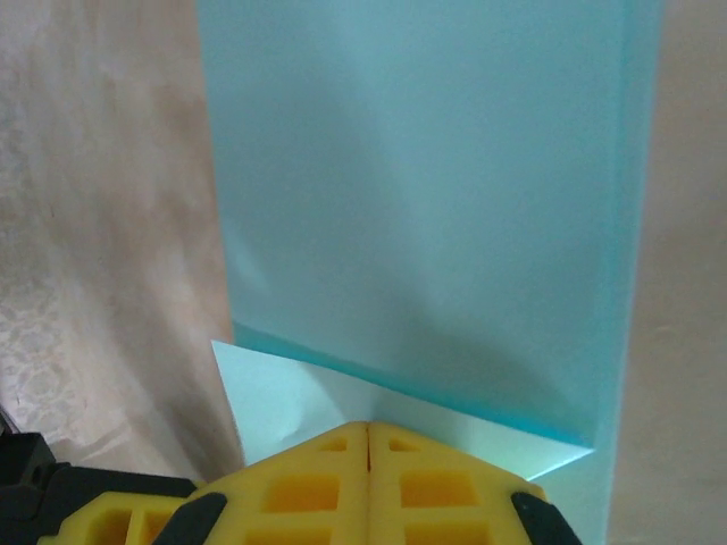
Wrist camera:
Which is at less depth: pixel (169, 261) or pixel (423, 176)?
Pixel (423, 176) is closer.
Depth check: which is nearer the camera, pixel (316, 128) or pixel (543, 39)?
Pixel (543, 39), by the look of it.
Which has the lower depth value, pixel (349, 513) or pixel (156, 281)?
Pretty sure it's pixel (349, 513).
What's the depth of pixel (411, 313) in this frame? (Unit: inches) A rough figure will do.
Approximately 3 inches.
